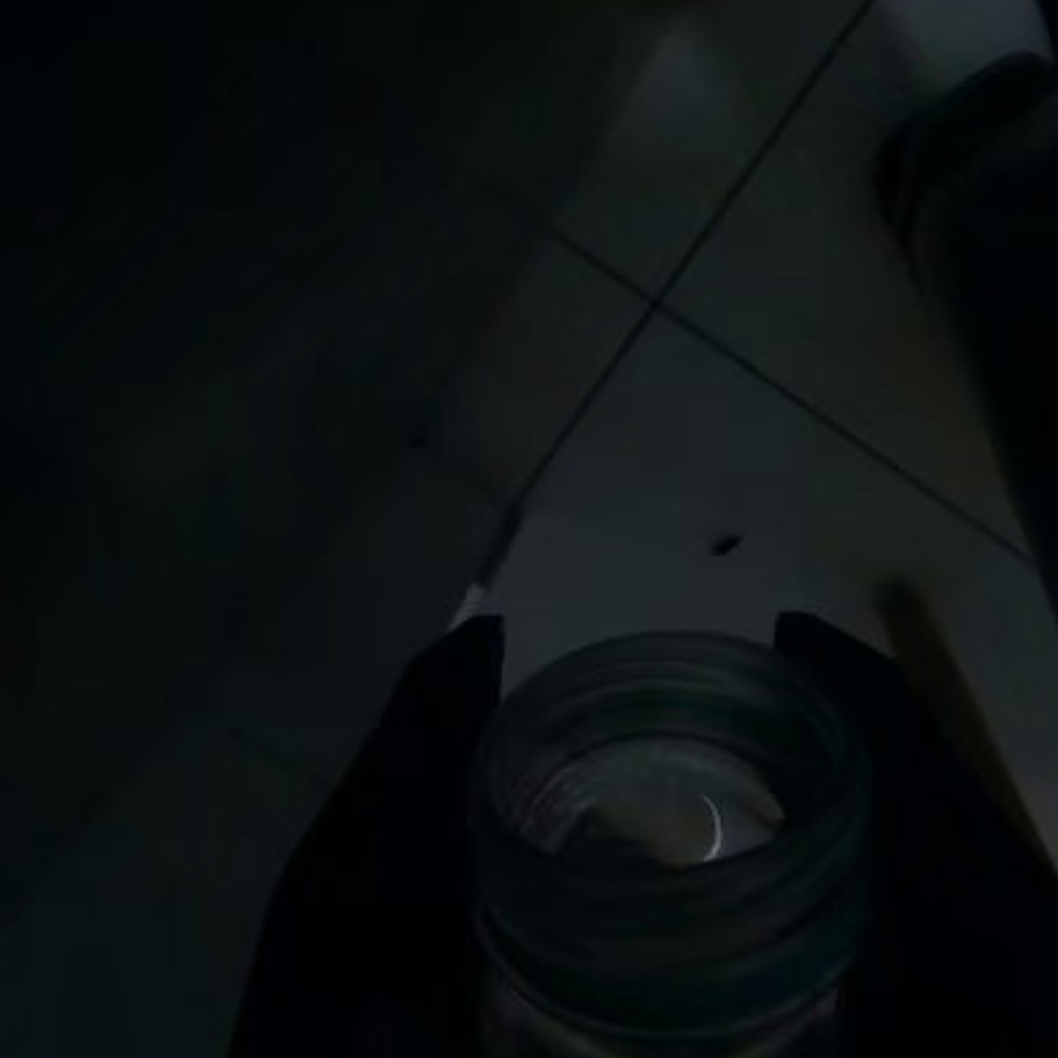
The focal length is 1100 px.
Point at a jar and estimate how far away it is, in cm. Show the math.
Location: (646, 1026)
Endpoints: (479, 897), (865, 897)
Size in the image = 865 - 479 = 386 px
Physical size ~ 2.7 cm
Depth = focal length * physical size / size in the image = 1100 * 2.7 / 386 = 7.7 cm
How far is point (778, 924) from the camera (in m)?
0.074
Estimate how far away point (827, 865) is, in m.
0.076
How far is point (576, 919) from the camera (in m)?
0.074
